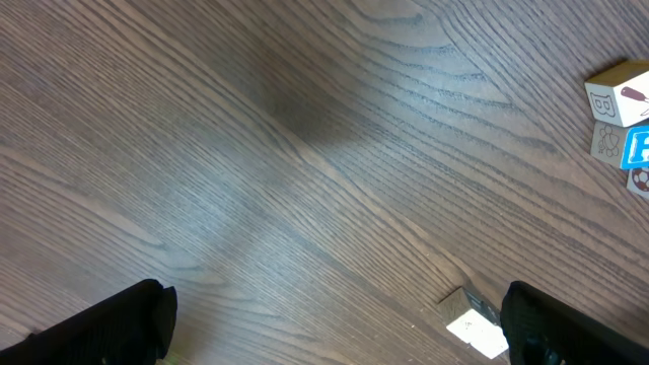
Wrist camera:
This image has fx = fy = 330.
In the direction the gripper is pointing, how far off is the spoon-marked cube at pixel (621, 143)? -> 14.0 centimetres
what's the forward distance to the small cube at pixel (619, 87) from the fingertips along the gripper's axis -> 14.1 centimetres
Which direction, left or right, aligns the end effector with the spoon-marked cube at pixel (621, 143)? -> right
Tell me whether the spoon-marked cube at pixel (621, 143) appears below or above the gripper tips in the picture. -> above
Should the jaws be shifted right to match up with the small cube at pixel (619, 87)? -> yes
